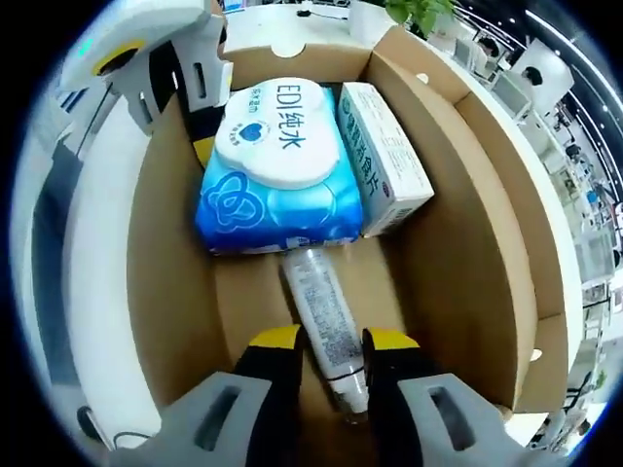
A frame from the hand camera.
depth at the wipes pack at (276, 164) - 9.9cm
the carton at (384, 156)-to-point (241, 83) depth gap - 2.1cm
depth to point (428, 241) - 12.0cm
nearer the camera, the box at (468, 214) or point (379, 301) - the box at (468, 214)
